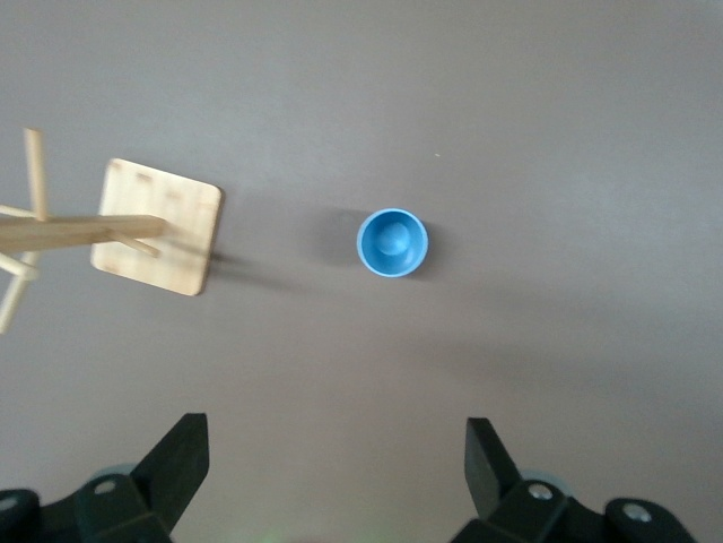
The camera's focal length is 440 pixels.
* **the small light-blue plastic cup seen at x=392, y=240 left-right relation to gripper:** right
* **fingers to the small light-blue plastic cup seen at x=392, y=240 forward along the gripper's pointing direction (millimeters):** 441
